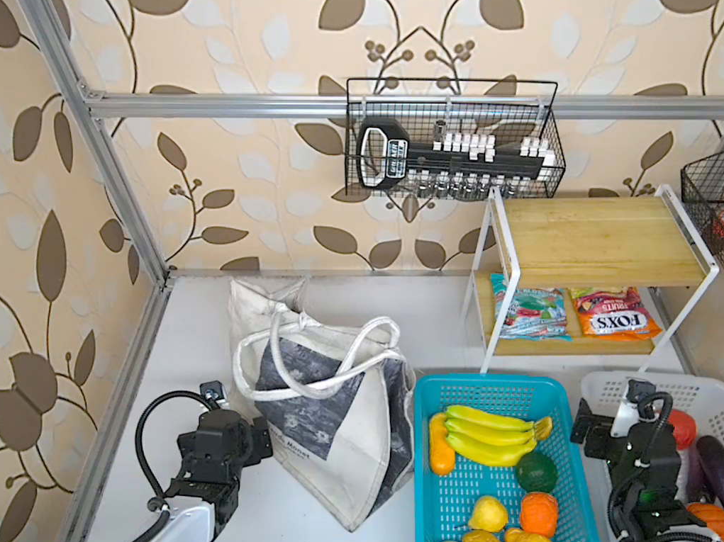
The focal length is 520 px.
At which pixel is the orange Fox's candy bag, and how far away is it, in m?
(606, 314), 0.910 m
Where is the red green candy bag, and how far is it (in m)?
(535, 314), 0.905 m
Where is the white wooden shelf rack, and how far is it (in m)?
(547, 241), 0.818 m
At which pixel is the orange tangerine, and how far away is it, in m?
(539, 512), 0.818 m
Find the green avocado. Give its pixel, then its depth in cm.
(536, 472), 85.4 cm
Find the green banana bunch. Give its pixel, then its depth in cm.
(479, 436), 91.6 cm
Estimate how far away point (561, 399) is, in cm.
90.4
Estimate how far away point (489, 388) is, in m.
0.940
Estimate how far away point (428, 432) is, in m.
0.925
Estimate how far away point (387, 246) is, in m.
1.212
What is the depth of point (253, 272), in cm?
125.0
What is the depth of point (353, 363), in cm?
77.3
